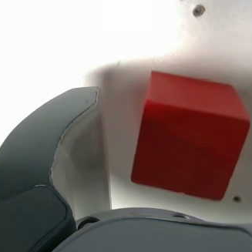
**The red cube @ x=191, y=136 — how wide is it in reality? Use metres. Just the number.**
0.039

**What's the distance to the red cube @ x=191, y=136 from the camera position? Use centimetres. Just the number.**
11.5

